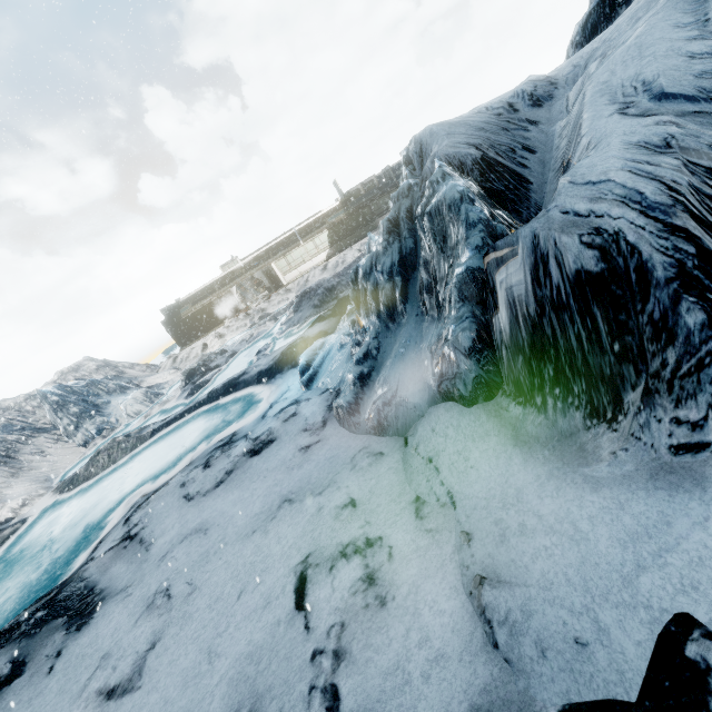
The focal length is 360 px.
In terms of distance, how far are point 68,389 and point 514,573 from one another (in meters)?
36.3

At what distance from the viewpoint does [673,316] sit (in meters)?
3.31

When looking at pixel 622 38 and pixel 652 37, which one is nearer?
pixel 652 37

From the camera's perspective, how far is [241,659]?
514cm

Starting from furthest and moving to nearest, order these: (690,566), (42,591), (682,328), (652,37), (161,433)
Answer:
(161,433) → (42,591) → (652,37) → (682,328) → (690,566)

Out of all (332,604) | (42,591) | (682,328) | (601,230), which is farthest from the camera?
(42,591)

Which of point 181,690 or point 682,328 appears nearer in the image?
point 682,328

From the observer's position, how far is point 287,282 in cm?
3991

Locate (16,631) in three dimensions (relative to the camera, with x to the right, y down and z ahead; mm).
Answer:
(-7764, 6290, 8133)

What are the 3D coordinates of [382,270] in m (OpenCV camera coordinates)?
(0.65, -2.12, 8.85)

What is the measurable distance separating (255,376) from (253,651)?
534 inches

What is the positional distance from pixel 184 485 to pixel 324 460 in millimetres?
5512

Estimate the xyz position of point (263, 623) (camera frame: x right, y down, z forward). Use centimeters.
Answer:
(-142, 410, 545)

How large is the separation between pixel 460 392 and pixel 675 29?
6.83 metres

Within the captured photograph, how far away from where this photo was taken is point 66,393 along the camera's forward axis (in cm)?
2917

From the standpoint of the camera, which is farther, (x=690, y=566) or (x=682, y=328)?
(x=682, y=328)

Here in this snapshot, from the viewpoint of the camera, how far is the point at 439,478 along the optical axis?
5.84 meters

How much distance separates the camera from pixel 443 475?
5.83 meters

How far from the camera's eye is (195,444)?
50.6ft

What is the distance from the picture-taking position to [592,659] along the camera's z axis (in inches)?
120

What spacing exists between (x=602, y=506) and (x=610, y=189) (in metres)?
3.38

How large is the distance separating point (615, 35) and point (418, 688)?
1340 cm

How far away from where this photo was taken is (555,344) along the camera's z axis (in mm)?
4461
